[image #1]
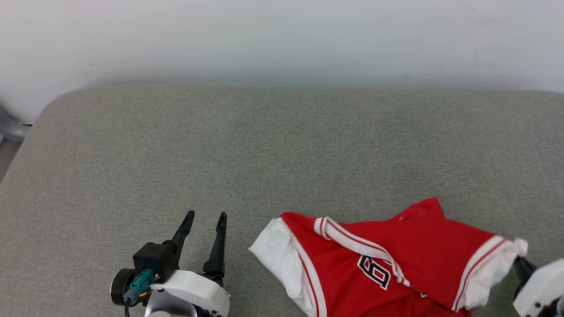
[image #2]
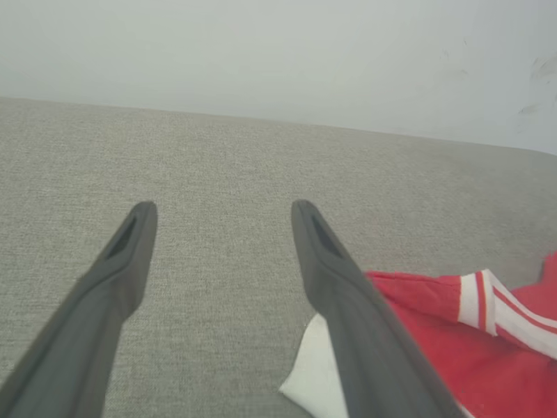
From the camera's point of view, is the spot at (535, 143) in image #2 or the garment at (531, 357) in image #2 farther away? It would be the spot at (535, 143) in image #2.
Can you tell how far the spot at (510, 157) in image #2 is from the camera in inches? Looks like 21.0 in.
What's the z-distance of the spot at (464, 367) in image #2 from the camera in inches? 8.5 in from the camera.
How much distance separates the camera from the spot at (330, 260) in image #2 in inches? 3.3 in from the camera.
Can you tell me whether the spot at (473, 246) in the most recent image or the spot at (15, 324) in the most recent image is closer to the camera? The spot at (15, 324) in the most recent image, by the look of it.
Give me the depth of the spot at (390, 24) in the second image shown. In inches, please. About 22.5 in from the camera.
